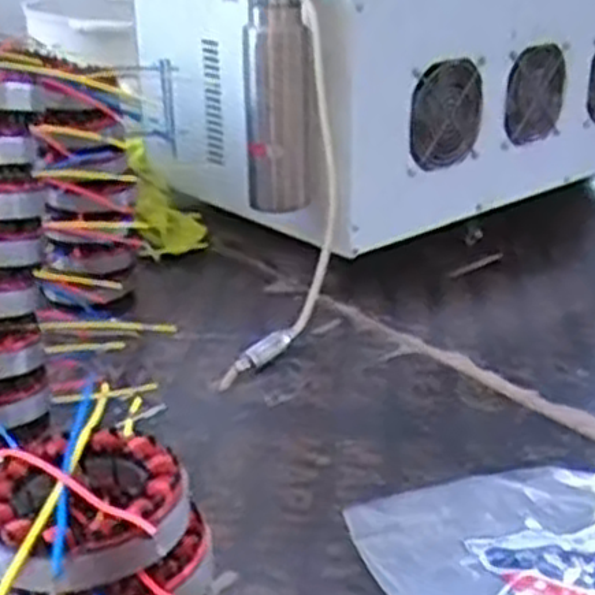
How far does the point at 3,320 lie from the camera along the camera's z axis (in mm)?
636

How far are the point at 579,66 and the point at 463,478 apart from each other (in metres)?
0.648

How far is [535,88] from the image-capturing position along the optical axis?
3.600 feet

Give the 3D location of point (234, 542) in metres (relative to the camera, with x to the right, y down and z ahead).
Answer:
(-0.040, 0.159, 0.638)

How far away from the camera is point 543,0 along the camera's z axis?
3.436ft

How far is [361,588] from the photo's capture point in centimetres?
59.1

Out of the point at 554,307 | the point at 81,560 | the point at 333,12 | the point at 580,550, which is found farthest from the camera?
the point at 554,307

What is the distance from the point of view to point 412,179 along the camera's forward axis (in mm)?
1006

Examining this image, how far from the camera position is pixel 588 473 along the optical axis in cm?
68.9

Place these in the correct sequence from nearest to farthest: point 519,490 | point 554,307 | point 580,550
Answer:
point 580,550, point 519,490, point 554,307

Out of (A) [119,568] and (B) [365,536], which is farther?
(B) [365,536]

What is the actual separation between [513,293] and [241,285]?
29.0 cm

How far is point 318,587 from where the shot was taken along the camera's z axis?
0.599m

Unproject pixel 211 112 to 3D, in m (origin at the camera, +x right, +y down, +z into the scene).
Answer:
(-0.095, -0.205, 1.087)

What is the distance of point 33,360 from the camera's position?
647mm

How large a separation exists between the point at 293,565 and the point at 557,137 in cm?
72.1

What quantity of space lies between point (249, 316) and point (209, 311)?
0.142 ft

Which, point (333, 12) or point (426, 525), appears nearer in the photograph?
point (426, 525)

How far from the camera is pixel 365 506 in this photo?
0.670 meters

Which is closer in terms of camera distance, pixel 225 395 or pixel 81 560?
pixel 81 560

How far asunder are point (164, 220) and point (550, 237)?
1.555ft

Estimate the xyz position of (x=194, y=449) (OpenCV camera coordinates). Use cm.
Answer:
(-7.6, 11.3, 73.4)

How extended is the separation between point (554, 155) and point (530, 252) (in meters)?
0.126
